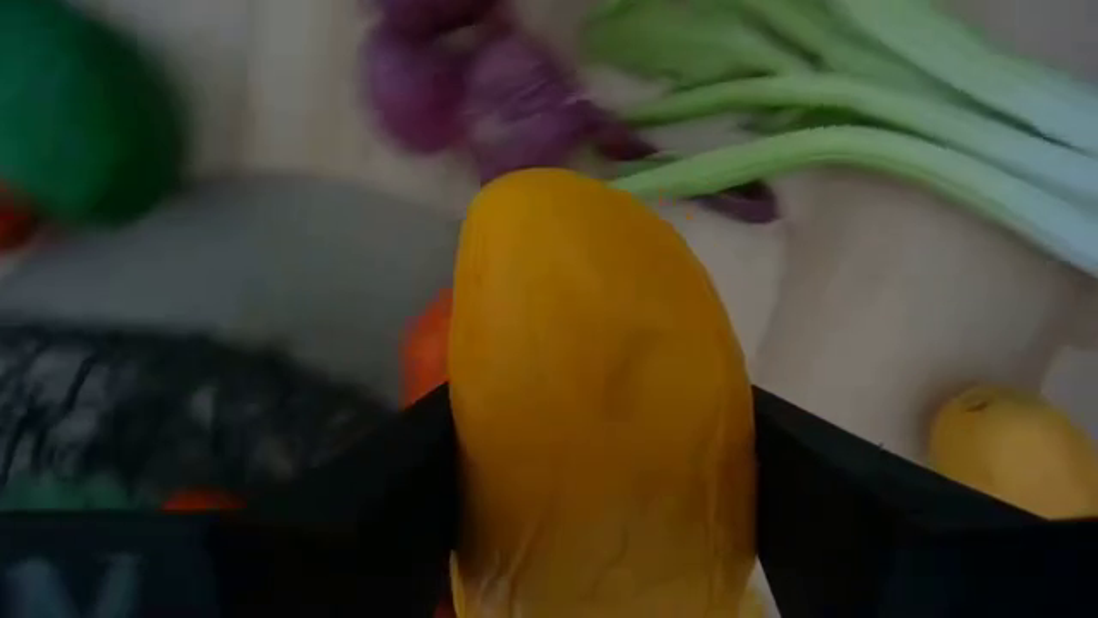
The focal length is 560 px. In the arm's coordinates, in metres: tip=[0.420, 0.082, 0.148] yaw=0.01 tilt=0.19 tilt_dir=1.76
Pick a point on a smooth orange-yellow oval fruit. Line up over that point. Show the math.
Smooth orange-yellow oval fruit: pixel (599, 395)
Going straight down, the gripper lands at: (604, 411)
Error right in the image ≈ -0.003 m
Error up in the image ≈ 0.012 m
Image right, in the arm's axes = (cos(yaw), sin(yaw)) = (cos(0.01), sin(0.01)) = (1.000, 0.010)
Image up, in the arm's axes = (-sin(yaw), cos(yaw)) = (-0.010, 1.000)
Move = error right × image right + error up × image up = -0.003 × (1.000, 0.010) + 0.012 × (-0.010, 1.000) = (-0.003, 0.012) m
New position = tip + move = (0.420, 0.082) + (-0.003, 0.012) = (0.417, 0.094) m
Length of the move = √((-0.003)² + 0.012²) = 0.012 m
Lined up before the move (within 0.02 m)? 0.012 < 0.02, so yes
